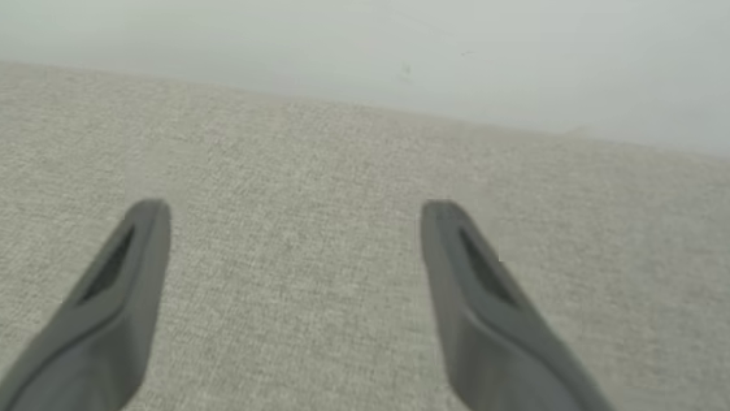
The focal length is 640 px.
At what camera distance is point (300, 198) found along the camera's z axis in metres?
0.259

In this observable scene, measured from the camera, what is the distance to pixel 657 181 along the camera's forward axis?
29.2cm

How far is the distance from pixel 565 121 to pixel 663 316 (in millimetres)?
286

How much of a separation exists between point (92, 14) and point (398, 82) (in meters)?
0.261

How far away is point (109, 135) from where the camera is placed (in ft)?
0.959

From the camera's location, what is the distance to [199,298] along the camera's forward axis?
0.690 ft

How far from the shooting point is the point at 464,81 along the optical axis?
1.579 feet

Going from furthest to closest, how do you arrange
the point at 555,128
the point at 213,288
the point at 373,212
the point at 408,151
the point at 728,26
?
the point at 555,128, the point at 728,26, the point at 408,151, the point at 373,212, the point at 213,288

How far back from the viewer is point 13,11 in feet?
1.701

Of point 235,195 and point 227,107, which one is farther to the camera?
point 227,107

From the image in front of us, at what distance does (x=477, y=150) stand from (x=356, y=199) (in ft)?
0.249

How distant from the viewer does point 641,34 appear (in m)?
0.437

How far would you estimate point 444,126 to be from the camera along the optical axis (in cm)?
32.9

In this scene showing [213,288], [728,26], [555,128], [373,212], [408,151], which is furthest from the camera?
[555,128]

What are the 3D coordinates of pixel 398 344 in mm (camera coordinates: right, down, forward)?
(10, 43, 202)

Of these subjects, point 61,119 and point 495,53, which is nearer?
point 61,119

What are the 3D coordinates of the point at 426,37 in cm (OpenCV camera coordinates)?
(4.4, -12.3, 46.5)

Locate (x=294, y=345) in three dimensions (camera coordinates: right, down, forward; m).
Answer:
(-0.022, 0.043, 0.198)

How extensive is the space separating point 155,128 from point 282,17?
207 millimetres

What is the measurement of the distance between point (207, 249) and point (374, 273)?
2.43 inches

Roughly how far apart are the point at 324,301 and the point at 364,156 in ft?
0.313

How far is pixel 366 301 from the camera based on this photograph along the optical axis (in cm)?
21.5

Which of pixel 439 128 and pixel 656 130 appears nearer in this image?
pixel 439 128
